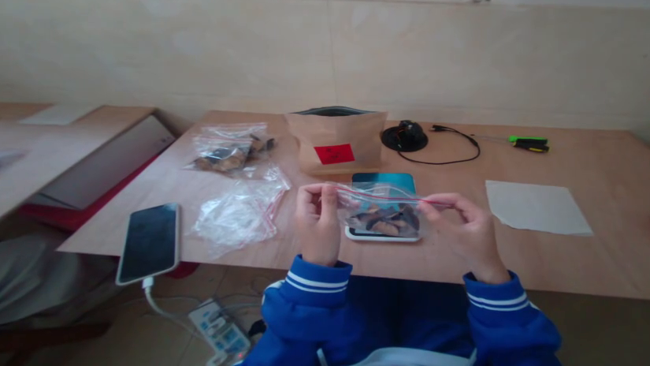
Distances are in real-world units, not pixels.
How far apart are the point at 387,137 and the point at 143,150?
72.8cm

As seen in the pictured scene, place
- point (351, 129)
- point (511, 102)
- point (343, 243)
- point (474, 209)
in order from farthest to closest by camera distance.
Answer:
point (511, 102) > point (343, 243) > point (351, 129) > point (474, 209)

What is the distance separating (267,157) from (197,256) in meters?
0.278

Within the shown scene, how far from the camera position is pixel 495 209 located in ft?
1.533

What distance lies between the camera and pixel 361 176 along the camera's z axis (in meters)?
0.533

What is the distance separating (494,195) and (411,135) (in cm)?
26.1

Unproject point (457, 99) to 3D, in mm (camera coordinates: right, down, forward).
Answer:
(337, -280, 557)

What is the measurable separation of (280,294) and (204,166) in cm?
43.8

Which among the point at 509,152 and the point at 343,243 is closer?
the point at 343,243

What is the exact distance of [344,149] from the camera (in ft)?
1.518

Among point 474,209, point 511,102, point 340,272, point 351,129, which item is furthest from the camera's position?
point 511,102

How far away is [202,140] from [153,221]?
249 millimetres

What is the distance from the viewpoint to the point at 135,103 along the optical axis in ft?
2.737

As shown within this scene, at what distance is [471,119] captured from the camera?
23.88 inches

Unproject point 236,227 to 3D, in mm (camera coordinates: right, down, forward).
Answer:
(-153, 100, 520)

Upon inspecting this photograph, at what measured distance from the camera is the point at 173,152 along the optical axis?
2.165ft

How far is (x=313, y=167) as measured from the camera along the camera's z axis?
21.16 inches

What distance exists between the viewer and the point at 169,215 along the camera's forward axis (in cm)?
53.5

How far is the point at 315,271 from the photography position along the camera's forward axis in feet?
0.993

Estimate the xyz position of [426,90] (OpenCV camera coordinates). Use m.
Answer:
(0.253, -0.305, 0.554)

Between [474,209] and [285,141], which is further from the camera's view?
[285,141]

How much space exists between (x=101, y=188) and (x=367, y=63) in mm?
810
